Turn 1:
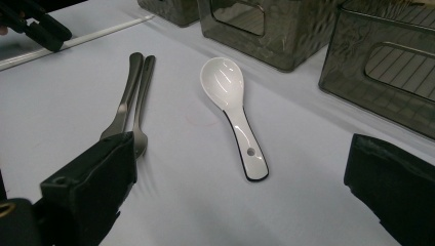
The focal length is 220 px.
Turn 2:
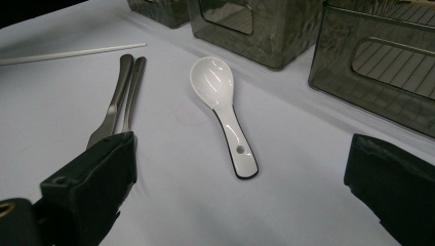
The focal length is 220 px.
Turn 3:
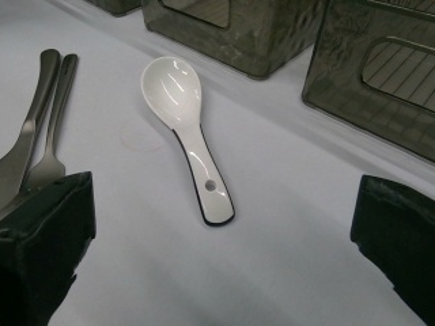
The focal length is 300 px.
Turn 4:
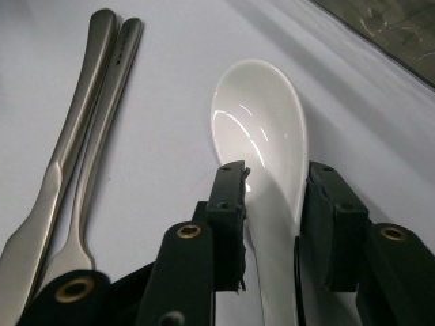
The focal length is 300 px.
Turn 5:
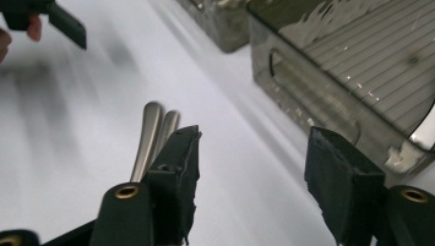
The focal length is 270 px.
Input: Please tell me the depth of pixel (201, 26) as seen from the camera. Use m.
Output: 0.299 metres
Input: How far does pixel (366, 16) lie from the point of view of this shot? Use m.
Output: 0.277 metres
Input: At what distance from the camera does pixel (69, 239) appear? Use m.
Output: 0.064 metres
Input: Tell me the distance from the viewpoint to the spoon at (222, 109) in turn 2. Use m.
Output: 0.206 metres
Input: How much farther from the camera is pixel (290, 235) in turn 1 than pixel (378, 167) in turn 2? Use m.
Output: 0.068 metres
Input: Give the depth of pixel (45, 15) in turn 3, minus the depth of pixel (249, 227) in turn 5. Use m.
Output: 0.142 metres
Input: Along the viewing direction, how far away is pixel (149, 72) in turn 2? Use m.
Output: 0.270 metres
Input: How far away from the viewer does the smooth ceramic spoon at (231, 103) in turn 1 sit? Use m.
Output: 0.215 metres
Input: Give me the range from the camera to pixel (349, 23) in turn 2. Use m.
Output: 0.162 metres
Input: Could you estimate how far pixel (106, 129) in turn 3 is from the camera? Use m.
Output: 0.202 metres
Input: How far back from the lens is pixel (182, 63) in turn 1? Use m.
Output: 0.277 metres
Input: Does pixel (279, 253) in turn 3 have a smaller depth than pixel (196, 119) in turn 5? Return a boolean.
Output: True
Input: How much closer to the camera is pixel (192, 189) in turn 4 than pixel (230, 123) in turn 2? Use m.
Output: 0.069 metres
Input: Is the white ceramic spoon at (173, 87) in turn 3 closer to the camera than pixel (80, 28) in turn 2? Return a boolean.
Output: True
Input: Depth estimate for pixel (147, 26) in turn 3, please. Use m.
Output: 0.292 metres
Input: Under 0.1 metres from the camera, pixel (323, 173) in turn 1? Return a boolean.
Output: False
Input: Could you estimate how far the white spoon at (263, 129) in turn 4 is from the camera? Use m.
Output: 0.099 metres
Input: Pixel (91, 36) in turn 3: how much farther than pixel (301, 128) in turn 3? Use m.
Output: 0.085 metres
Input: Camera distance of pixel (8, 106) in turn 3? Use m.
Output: 0.218 metres
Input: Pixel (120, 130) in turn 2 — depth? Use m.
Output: 0.207 metres
